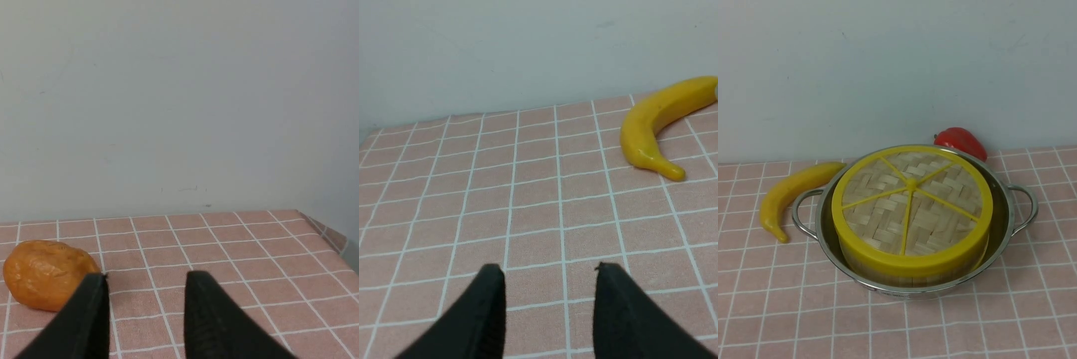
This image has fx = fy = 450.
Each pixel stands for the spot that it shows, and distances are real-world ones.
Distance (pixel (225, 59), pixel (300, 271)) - 26.1 centimeters.
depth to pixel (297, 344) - 40.6 centimeters.
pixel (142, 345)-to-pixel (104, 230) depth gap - 18.9 centimeters.
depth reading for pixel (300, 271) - 51.5 centimeters.
